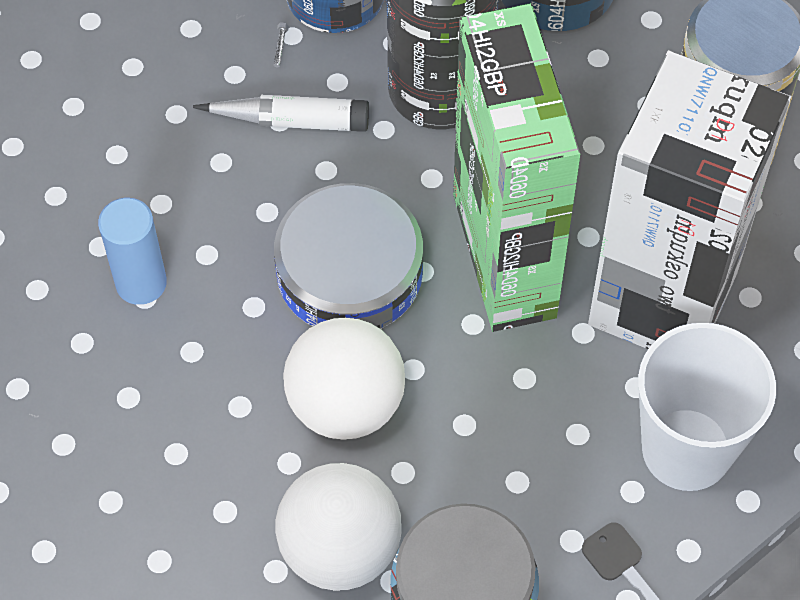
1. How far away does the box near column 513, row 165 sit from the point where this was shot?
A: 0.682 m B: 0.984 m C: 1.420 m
B
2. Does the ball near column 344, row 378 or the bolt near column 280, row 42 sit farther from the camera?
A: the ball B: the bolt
B
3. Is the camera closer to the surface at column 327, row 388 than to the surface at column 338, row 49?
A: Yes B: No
A
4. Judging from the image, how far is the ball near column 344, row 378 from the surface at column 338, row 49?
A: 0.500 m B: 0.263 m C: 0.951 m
B
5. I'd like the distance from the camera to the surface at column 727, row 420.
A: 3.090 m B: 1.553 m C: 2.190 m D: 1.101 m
D
